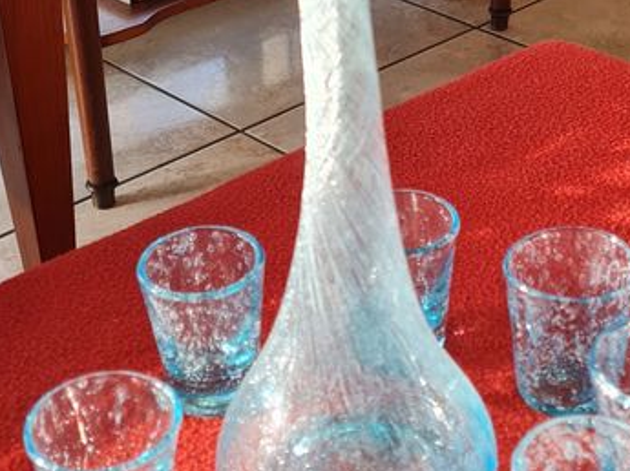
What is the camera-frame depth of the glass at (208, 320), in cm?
53.4
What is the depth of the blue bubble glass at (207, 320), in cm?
53.4
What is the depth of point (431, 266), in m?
0.541
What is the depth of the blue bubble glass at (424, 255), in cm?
56.6
